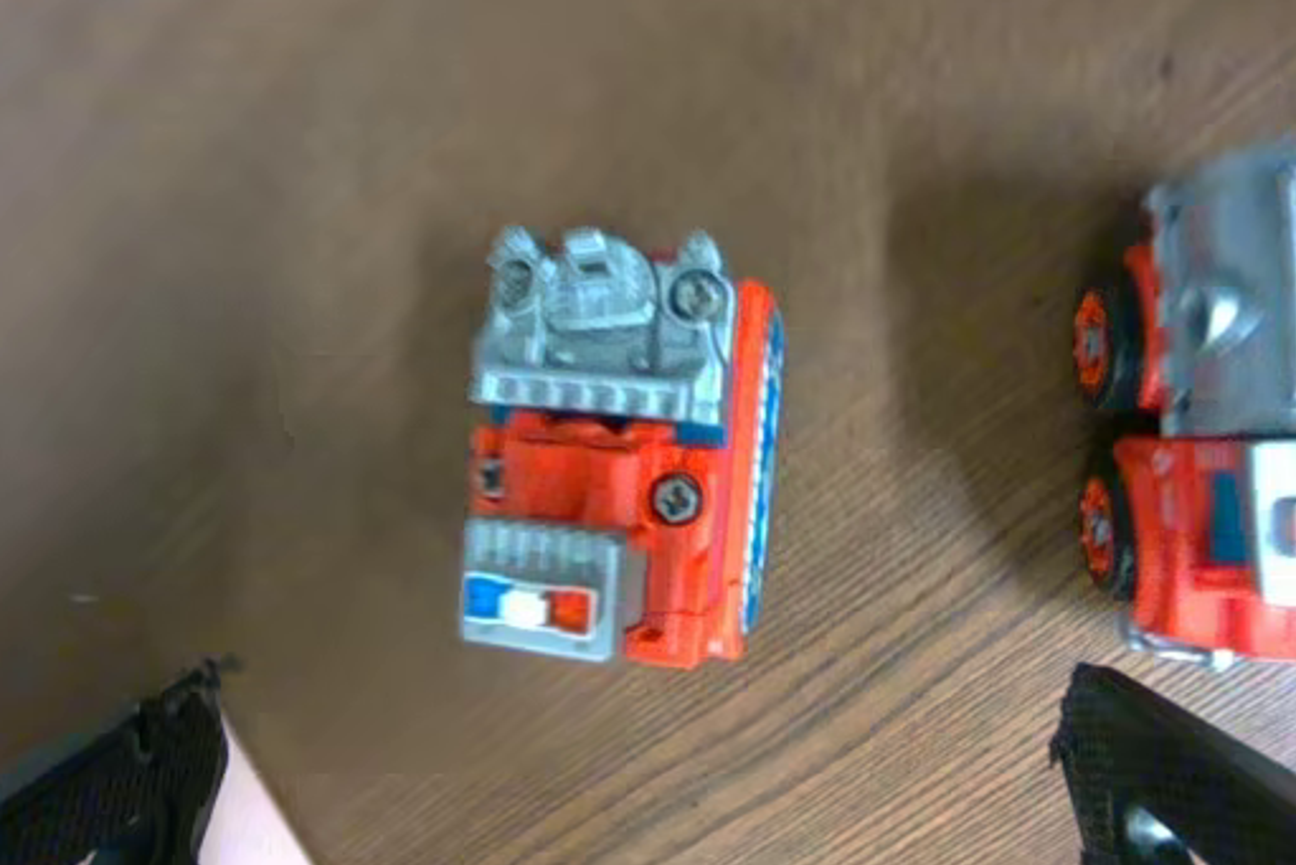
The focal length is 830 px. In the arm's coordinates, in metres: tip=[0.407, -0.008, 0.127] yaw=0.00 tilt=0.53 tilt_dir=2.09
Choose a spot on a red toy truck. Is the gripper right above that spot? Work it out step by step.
Red toy truck: pixel (1254, 325)
Going straight down, the gripper lands at: (739, 583)
Offset right in the image ≈ 0.091 m
Offset up in the image ≈ 0.052 m
Image right, in the arm's axes = (cos(yaw), sin(yaw)) = (cos(0.00), sin(0.00)) = (1.000, 0.000)
Image up, in the arm's axes = (-sin(yaw), cos(yaw)) = (0.000, 1.000)
Move = offset right · image right + offset up · image up = 0.091 · (1.000, 0.000) + 0.052 · (0.000, 1.000) = (0.091, 0.052) m
Target = tip + move = (0.407, -0.008) + (0.091, 0.052) = (0.498, 0.044) m
Distance to move = √(0.091² + 0.052²) = 0.105 m
Lined up (within 0.02 m)? 0.105 ≥ 0.02, so no
